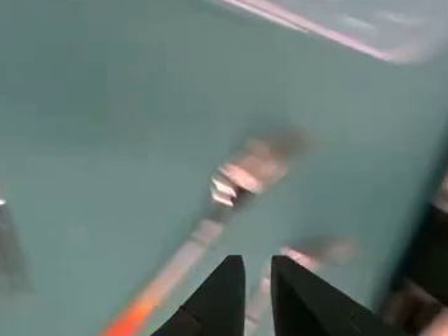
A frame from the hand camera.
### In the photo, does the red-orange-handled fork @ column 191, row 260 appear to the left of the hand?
yes

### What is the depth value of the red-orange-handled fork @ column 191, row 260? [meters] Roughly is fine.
about 0.23 m

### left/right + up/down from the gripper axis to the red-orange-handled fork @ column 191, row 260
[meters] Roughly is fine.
left: 0.03 m, down: 0.05 m

